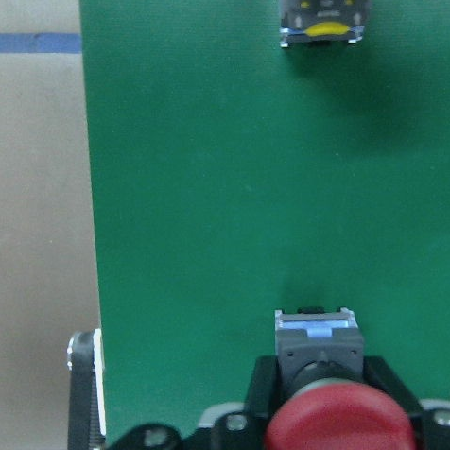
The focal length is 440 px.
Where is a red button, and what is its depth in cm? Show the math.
Position in the image: (337, 416)
Endpoints: (274, 416), (406, 416)
Size in the image = 406 - 274 = 132 px
Physical size ≈ 3.6 cm
Depth = focal length * physical size / size in the image = 440 * 3.6 / 132 = 12.0 cm
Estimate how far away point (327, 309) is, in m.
0.182
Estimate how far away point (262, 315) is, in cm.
18.2
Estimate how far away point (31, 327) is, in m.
0.251
